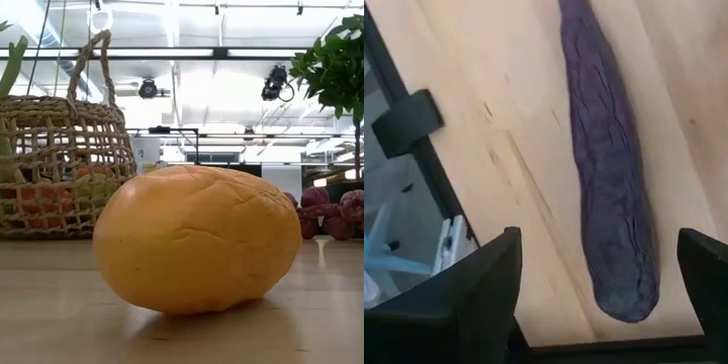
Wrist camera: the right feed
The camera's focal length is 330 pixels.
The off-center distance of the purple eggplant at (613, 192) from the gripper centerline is 0.008 meters right.
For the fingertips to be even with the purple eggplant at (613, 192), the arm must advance 0.049 meters.
